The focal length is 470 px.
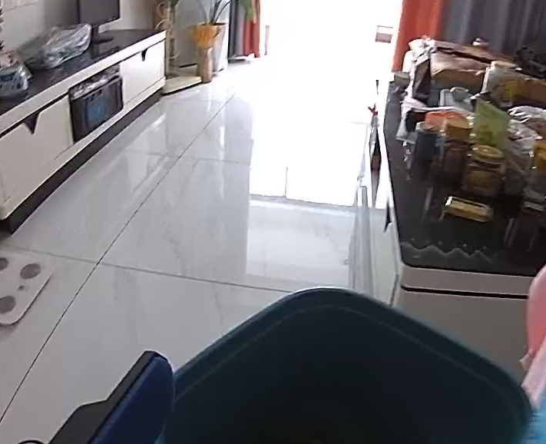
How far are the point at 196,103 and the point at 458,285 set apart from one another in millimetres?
2356

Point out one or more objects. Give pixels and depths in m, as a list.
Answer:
- teal bin (350,385): 0.328 m

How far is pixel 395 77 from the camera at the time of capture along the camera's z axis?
5.734 ft

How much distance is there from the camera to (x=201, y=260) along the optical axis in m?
1.489

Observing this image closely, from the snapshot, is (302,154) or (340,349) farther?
(302,154)

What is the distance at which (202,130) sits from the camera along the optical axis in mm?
2455

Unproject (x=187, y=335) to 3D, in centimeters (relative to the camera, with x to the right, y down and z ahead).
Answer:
(-22.9, 29.2, 119.9)

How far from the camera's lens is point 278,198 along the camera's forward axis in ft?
6.116

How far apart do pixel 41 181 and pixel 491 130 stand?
1.625 meters

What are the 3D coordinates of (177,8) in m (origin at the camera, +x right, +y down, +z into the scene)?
(-0.724, -1.477, 3.037)

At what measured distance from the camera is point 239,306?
4.275 ft

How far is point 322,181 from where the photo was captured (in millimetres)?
1999

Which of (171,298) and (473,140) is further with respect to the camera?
(171,298)

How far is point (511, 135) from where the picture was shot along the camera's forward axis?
105.8cm

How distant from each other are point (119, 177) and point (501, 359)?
64.95 inches

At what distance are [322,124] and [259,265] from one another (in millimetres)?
1346

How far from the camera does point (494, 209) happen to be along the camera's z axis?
988 mm

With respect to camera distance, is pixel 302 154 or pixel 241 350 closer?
pixel 241 350
